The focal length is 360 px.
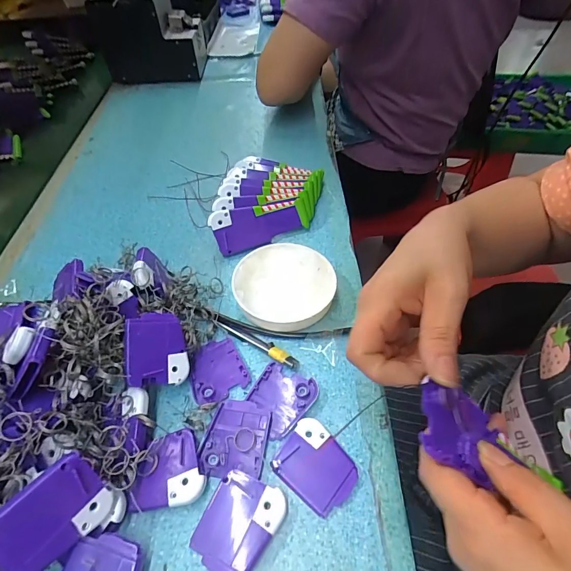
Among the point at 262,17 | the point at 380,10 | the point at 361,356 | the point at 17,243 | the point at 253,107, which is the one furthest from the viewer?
the point at 262,17

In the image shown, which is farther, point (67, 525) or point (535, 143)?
point (535, 143)

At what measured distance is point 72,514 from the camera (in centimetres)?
23.0

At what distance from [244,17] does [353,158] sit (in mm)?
608

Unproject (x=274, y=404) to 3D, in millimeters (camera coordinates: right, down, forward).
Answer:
(-10, 105, 315)

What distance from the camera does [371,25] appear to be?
53.9 cm

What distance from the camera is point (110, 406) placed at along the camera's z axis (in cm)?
29.0

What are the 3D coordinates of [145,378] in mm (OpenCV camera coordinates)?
(-118, 79, 300)

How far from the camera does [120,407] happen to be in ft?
0.963

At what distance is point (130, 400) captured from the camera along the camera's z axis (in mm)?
298

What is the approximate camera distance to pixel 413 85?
0.623 metres

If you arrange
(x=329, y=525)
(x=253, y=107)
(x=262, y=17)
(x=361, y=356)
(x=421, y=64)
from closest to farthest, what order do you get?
(x=361, y=356)
(x=329, y=525)
(x=421, y=64)
(x=253, y=107)
(x=262, y=17)

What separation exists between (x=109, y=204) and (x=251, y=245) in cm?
22.0

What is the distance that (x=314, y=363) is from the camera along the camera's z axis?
339 mm

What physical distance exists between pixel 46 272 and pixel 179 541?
12.95 inches

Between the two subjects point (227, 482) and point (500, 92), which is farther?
point (500, 92)

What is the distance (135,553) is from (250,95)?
0.720 meters

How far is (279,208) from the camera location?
44.2cm

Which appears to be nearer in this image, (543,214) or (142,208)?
(543,214)

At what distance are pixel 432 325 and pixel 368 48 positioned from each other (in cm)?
54.9

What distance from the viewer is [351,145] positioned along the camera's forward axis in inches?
29.10

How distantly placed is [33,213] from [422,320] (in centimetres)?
52.5

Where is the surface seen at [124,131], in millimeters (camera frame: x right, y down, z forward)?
(-273, -260, 603)
